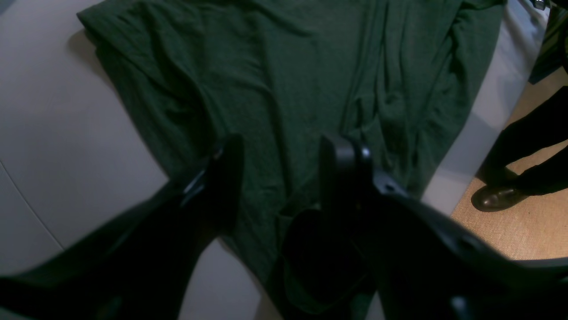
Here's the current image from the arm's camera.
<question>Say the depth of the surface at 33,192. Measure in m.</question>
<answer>Roughly 0.208 m</answer>
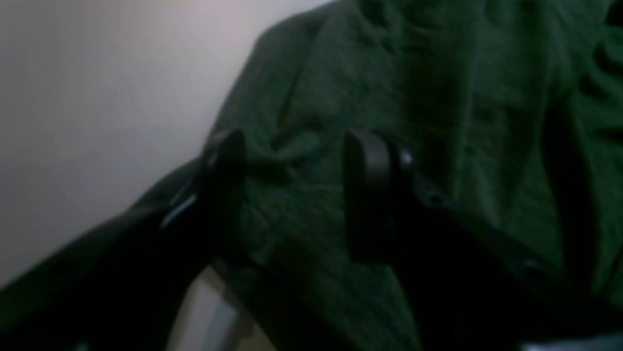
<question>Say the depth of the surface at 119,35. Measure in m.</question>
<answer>Roughly 0.138 m</answer>
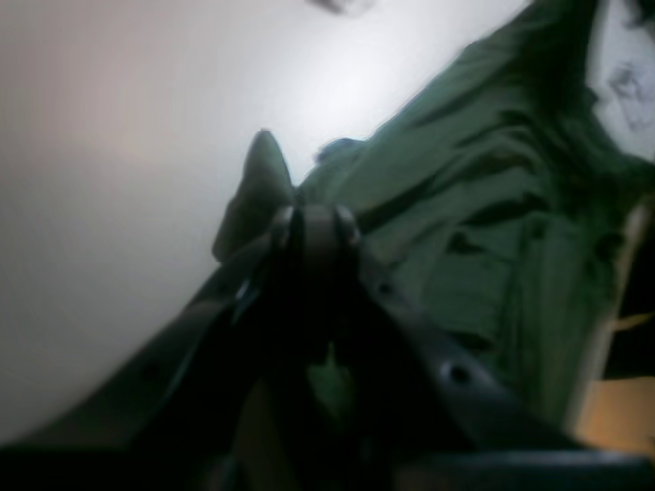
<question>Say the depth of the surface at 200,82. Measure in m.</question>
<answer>Roughly 0.266 m</answer>
